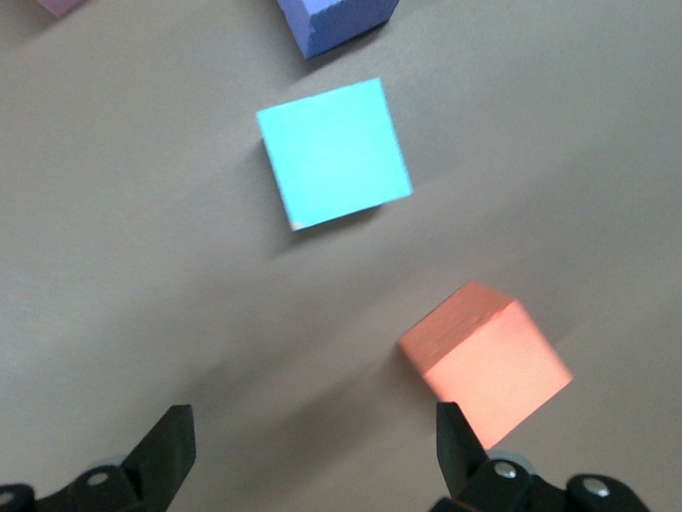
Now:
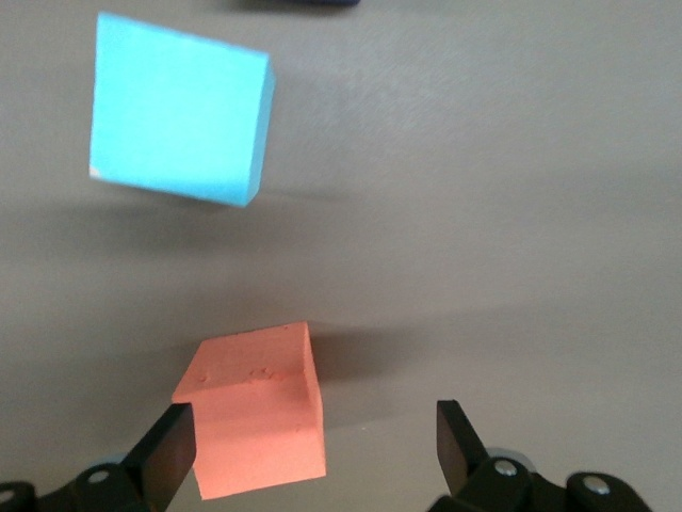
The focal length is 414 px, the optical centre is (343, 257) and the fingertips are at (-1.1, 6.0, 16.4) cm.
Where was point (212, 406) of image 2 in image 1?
[456, 367]
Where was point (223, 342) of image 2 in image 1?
[421, 328]
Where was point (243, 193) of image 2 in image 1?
[407, 187]
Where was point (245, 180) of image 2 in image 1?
[404, 176]
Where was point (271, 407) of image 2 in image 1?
[501, 344]
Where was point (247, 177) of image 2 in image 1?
[404, 173]
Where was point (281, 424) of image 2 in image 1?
[515, 354]
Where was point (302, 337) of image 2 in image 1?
[481, 289]
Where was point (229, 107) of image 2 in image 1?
[369, 128]
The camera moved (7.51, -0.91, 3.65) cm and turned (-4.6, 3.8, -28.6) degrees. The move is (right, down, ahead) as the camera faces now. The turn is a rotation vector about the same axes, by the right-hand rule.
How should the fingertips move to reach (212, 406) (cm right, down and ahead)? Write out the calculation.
Same point in image 1: (456, 367)
Lens distortion: small
Without the rotation = (456, 367) rotated by (4.6, -3.8, 28.6) degrees = (370, 365)
Parallax in x = 370 - 212 = 158 px
Pixels from centre = 370 - 343 = 27 px
Depth = (focal length * move right - pixels from centre * move ahead) / parallax = (414 * 7.51 - 27 * 3.65) / 158 = (3109.14 - 98.55) / 158 = 3010.59 / 158 = 19.1 cm
Right of the camera = (x - centre x) * depth / focal length = (212 - 343) * 19.1 / 414 = -6.0 cm
Down from the camera = (y - centre y) * depth / focal length = (406 - 257) * 19.1 / 414 = 6.9 cm
From the fingertips = (right, down, depth) - fingertips = (-6.0, 6.9, 19.1) - (-1.1, 6.0, 16.4) = (-4.9, 0.9, 2.7) cm
Would closing now pinch that exact spot? no
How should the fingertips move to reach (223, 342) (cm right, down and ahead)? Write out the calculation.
Same point in image 1: (421, 328)
Lens distortion: small
Without the rotation = (421, 328) rotated by (4.6, -3.8, 28.6) degrees = (359, 316)
Parallax in x = 359 - 223 = 136 px
Pixels from centre = 359 - 343 = 16 px
Depth = (focal length * move right - pixels from centre * move ahead) / parallax = (414 * 7.51 - 16 * 3.65) / 136 = (3109.14 - 58.4) / 136 = 3050.74 / 136 = 22.4 cm
Right of the camera = (x - centre x) * depth / focal length = (223 - 343) * 22.4 / 414 = -6.5 cm
Down from the camera = (y - centre y) * depth / focal length = (342 - 257) * 22.4 / 414 = 4.6 cm
From the fingertips = (right, down, depth) - fingertips = (-6.5, 4.6, 22.4) - (-1.1, 6.0, 16.4) = (-5.4, -1.4, 6.0) cm
Would closing now pinch that exact spot? no
